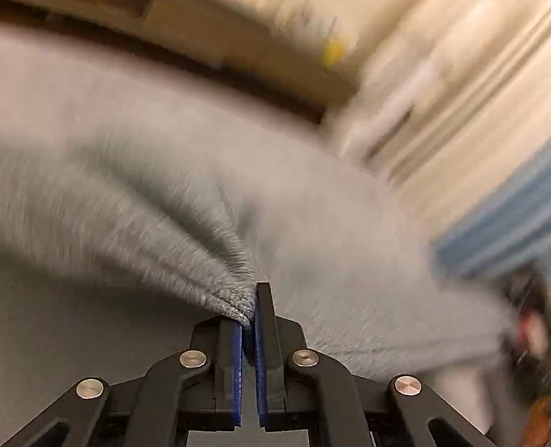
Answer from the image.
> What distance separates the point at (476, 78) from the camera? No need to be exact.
6 feet
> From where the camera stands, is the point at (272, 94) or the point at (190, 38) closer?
the point at (190, 38)
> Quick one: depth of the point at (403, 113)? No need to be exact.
7 feet
